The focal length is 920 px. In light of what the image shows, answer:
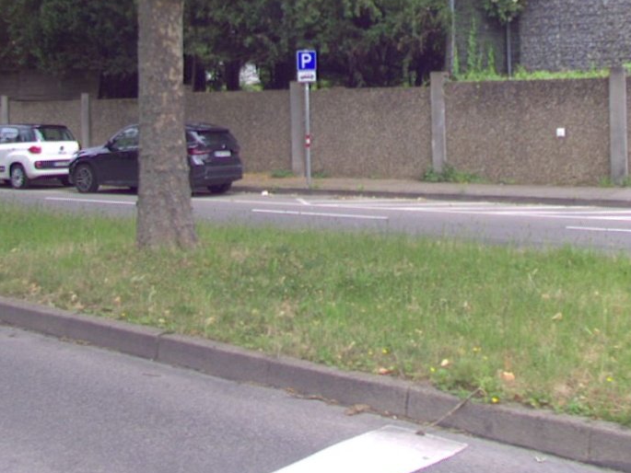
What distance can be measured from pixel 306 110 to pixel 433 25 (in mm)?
3936

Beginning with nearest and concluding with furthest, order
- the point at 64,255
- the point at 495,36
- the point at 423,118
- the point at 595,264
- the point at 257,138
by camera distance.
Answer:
1. the point at 595,264
2. the point at 64,255
3. the point at 423,118
4. the point at 495,36
5. the point at 257,138

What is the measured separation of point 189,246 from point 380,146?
1287cm

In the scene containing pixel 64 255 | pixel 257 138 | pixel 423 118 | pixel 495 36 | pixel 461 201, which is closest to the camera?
pixel 64 255

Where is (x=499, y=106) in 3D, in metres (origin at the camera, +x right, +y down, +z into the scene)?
(3.88, -2.67, 19.08)

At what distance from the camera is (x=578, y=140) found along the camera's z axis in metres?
18.2

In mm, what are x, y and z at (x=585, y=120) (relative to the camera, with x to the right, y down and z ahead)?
(5376, -2246, 18026)

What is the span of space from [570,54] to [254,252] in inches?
569

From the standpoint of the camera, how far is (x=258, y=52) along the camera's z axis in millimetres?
23387

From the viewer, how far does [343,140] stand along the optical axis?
21623mm

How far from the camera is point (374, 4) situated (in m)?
20.8

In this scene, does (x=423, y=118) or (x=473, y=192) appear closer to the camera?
(x=473, y=192)

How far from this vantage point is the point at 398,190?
19.4m

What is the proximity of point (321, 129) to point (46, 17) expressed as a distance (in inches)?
386

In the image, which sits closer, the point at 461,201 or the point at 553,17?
the point at 461,201

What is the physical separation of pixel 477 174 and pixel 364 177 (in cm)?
292

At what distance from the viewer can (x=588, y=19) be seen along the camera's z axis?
20552 millimetres

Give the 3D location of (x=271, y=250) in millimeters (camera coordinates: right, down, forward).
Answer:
(-413, 119, 8814)

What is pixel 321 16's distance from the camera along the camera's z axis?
70.7ft

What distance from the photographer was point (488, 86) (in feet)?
62.8

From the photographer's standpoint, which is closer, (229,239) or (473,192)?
(229,239)

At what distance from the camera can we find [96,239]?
403 inches

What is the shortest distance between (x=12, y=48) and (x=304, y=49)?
37.3ft
